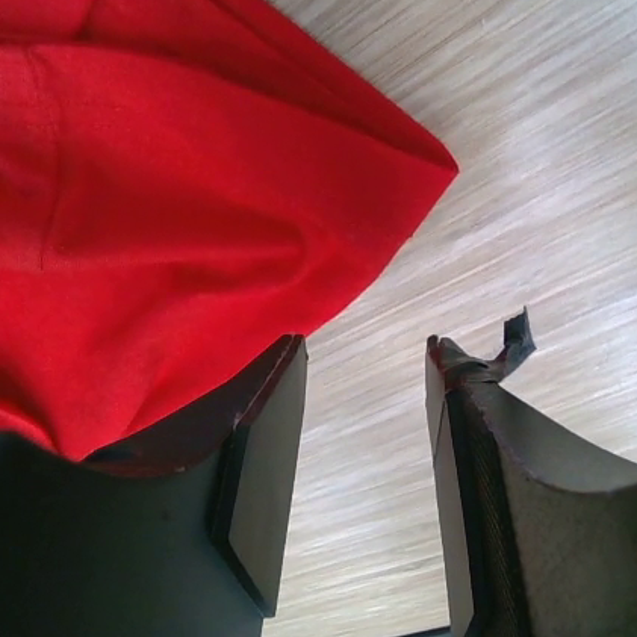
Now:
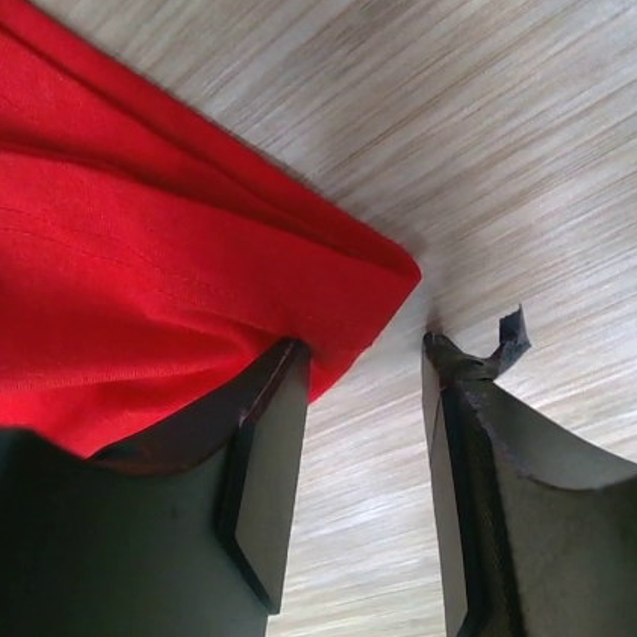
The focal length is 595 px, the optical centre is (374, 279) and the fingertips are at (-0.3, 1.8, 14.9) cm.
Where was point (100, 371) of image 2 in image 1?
[185, 249]
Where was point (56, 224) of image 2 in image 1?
[155, 119]
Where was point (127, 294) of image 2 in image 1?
[211, 181]
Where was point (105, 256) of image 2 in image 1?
[193, 148]
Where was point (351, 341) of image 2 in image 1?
[395, 233]
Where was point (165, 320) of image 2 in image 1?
[244, 205]
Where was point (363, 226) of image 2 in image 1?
[419, 125]
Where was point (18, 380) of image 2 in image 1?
[115, 253]
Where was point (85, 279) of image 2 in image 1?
[174, 170]
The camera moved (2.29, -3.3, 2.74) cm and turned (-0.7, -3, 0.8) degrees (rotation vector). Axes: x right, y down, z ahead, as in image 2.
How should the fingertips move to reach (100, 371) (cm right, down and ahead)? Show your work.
Same point in image 1: (185, 249)
Lens distortion: small
Without the rotation = (185, 249) rotated by (0.7, 3, -0.8) degrees = (218, 245)
Shift in y = 245 - 371 = -126 px
Pixels from centre = 245 - 279 = -34 px
Depth = (focal length · move down - pixels from centre · move ahead) / shift = (595 · (-3.3) - (-34) · 2.74) / (-126) = (-1963.5 - (-93.16)) / (-126) = -1870.34 / (-126) = 14.8 cm
Right of the camera = (x - centre x) · depth / focal length = (100 - 374) · 14.8 / 595 = -6.8 cm
Down from the camera = (y - centre y) · depth / focal length = (371 - 279) · 14.8 / 595 = 2.3 cm
Offset = (right, down, depth) - fingertips = (-6.8, 2.3, 14.8) - (-0.3, 1.8, 14.9) = (-6.5, 0.5, -0.1) cm
Between the fingers? no
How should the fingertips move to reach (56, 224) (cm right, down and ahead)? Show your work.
Same point in image 1: (155, 119)
Lens distortion: small
Without the rotation = (155, 119) rotated by (0.7, 3, -0.8) degrees = (187, 117)
Shift in x = 187 - 56 = 131 px
Pixels from centre = 187 - 374 = -187 px
Depth = (focal length · move right - pixels from centre · move ahead) / shift = (595 · 2.29 - (-187) · 2.74) / 131 = (1362.55 - (-512.38)) / 131 = 1874.93 / 131 = 14.3 cm
Right of the camera = (x - centre x) · depth / focal length = (56 - 374) · 14.3 / 595 = -7.6 cm
Down from the camera = (y - centre y) · depth / focal length = (224 - 279) · 14.3 / 595 = -1.3 cm
Offset = (right, down, depth) - fingertips = (-7.6, -1.3, 14.3) - (-0.3, 1.8, 14.9) = (-7.3, -3.1, -0.6) cm
Between the fingers? no
